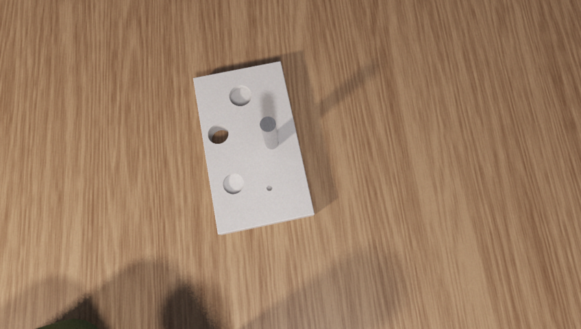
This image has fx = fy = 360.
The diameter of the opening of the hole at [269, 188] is 5 mm.
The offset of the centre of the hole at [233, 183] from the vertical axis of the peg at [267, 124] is 50 mm.
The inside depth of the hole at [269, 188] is 3 mm.
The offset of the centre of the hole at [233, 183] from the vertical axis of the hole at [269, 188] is 32 mm.
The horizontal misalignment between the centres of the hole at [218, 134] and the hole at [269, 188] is 69 mm.
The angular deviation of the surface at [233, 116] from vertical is 90°.
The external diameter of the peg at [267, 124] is 13 mm.
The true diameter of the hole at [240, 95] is 21 mm.
